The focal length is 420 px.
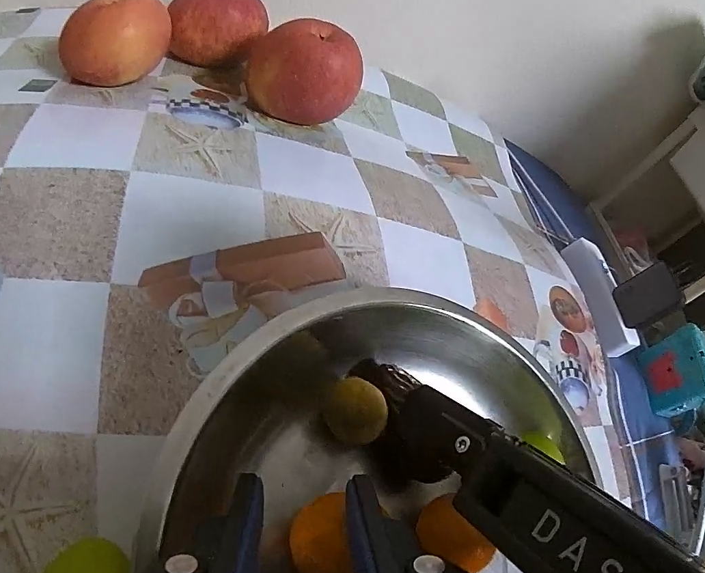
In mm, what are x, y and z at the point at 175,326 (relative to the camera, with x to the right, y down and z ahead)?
(-66, 14, 148)

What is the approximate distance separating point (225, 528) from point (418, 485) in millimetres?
106

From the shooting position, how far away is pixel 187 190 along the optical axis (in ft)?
0.596

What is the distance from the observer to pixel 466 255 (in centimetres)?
25.9

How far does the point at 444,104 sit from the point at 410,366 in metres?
0.323

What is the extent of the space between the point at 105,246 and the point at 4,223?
5.0 centimetres

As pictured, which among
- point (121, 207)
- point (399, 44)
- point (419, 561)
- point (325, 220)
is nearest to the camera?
point (419, 561)

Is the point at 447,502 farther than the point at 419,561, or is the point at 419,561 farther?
the point at 447,502

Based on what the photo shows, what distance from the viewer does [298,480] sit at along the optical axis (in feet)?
0.454

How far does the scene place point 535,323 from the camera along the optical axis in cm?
26.8

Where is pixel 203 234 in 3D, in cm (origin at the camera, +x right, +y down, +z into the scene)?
(-6.3, -2.4, 17.3)

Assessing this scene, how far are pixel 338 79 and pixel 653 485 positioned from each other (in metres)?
0.406

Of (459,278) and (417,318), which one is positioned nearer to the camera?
(417,318)

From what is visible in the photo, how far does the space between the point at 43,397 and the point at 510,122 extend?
53.6cm

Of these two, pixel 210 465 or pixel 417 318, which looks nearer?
pixel 210 465

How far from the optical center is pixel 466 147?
386mm

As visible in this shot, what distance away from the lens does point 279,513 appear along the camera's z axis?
12.8 cm

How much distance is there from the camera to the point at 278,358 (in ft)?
0.441

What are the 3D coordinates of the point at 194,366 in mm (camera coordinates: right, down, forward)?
(-58, 28, 144)

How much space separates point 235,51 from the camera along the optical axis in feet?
0.852

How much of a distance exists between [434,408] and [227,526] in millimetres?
78

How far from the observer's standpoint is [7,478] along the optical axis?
0.088 m

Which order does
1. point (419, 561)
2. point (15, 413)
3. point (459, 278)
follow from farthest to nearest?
1. point (459, 278)
2. point (15, 413)
3. point (419, 561)
